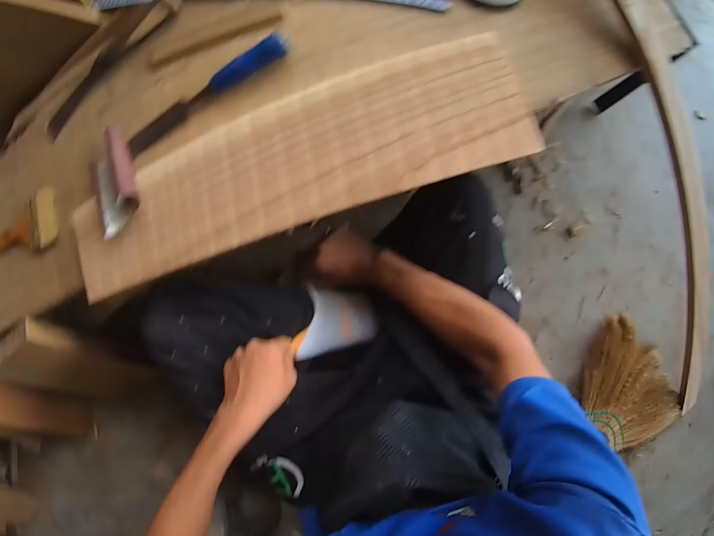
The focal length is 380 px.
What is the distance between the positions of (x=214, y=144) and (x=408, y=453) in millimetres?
336

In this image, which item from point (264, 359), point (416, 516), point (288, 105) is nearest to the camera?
point (416, 516)

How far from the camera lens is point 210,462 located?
297 mm

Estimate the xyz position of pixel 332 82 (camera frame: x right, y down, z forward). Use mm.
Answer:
(-19, -175, 323)

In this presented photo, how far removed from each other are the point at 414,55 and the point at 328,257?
25.8 cm

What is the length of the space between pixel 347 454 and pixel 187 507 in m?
0.163

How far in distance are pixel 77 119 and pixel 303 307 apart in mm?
388

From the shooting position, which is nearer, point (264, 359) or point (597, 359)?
point (264, 359)

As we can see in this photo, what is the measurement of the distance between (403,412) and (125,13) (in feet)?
1.874

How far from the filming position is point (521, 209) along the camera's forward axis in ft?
1.984

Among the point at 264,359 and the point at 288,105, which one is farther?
the point at 264,359

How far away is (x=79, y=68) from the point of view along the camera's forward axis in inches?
13.71

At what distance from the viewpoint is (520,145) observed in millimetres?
321

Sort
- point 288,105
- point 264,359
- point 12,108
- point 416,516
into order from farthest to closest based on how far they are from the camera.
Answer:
point 12,108
point 264,359
point 288,105
point 416,516

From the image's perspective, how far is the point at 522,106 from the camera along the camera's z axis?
0.316m

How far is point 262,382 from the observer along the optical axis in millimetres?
351

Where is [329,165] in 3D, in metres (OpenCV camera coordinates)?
(-0.024, -0.093, 0.332)

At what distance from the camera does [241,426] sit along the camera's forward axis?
323 millimetres

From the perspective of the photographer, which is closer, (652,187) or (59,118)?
(59,118)

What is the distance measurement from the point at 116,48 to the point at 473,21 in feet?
1.356

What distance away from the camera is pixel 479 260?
0.426 meters

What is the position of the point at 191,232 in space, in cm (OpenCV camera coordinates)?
(-16.1, -3.4, 34.0)

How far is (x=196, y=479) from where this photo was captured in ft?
0.943
